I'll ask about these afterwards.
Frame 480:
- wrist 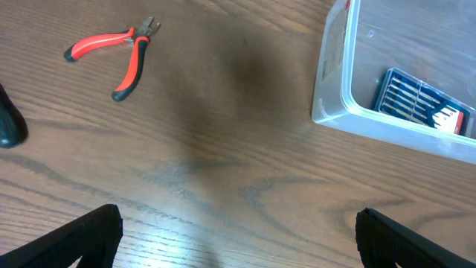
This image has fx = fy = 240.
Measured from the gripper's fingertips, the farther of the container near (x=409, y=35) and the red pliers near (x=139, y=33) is the container.
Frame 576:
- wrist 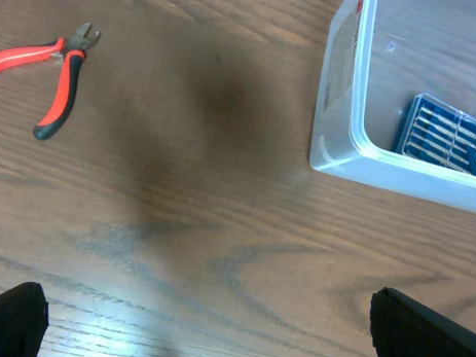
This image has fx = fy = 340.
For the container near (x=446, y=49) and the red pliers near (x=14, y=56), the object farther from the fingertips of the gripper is the container.
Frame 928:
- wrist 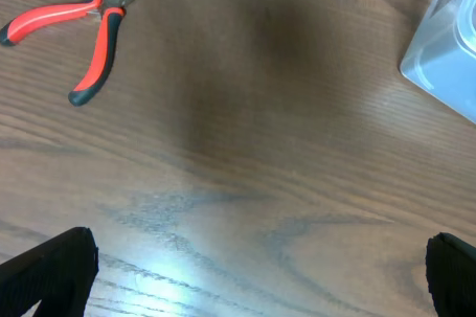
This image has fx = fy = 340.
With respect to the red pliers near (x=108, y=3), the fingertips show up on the right side of the frame.
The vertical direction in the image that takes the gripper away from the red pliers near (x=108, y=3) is down.
